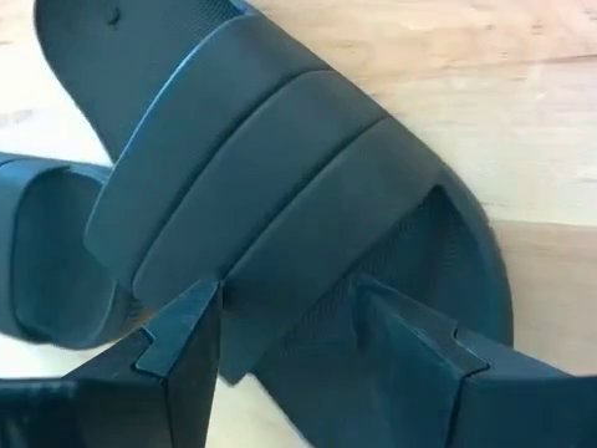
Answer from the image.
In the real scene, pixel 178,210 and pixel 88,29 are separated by 117mm, point to point.
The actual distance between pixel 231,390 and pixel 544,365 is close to 142mm.
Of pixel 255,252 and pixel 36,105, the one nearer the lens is pixel 255,252.
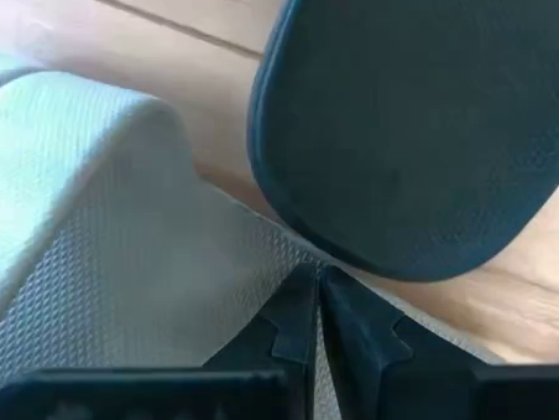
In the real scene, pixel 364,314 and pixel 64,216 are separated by 65mm, point to point.
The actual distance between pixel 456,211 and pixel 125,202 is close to 91mm.
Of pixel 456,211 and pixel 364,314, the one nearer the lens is pixel 364,314.
